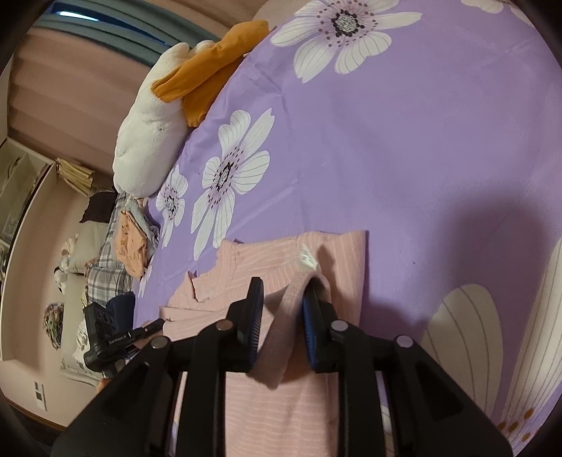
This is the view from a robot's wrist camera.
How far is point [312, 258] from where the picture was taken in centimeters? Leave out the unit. 14.3
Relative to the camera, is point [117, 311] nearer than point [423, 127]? No
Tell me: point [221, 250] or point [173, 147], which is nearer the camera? point [221, 250]
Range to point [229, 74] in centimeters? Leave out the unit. 37.6
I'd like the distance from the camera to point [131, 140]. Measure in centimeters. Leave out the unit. 41.5
